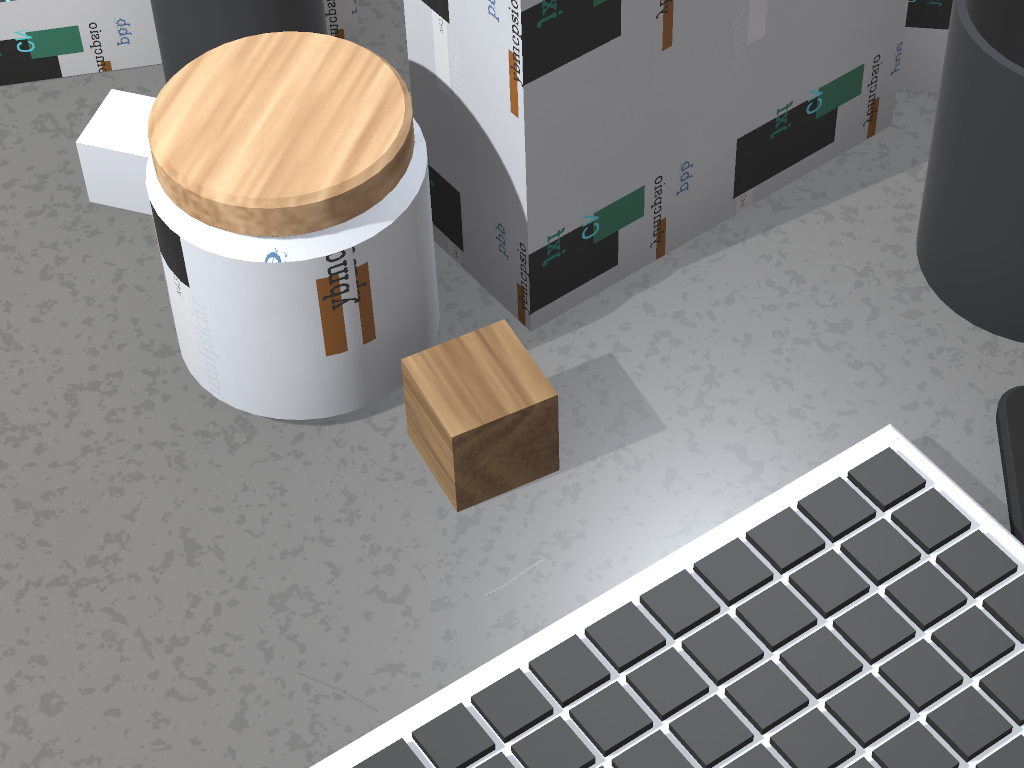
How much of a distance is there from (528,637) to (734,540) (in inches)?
2.55

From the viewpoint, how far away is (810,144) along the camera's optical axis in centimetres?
73.7

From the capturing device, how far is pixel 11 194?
752mm

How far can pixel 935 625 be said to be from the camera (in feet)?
1.982

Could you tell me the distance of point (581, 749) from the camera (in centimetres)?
57.7

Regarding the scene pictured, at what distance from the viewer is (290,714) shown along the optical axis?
1.992 feet

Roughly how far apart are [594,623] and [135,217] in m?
0.238

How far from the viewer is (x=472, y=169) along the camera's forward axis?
67.8 cm

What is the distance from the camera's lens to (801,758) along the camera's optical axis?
574 mm

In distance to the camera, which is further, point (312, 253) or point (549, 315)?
point (549, 315)

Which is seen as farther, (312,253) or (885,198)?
(885,198)

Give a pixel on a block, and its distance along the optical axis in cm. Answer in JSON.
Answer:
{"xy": [481, 414], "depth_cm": 63.3}

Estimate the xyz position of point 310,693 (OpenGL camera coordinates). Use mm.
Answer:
(-56, -87, -612)

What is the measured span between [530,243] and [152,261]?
137 millimetres

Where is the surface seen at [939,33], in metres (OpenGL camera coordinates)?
(0.147, 0.120, -0.752)

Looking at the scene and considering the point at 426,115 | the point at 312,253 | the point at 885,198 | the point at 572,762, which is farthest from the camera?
the point at 885,198

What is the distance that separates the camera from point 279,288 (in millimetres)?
628

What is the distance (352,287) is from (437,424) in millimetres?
47
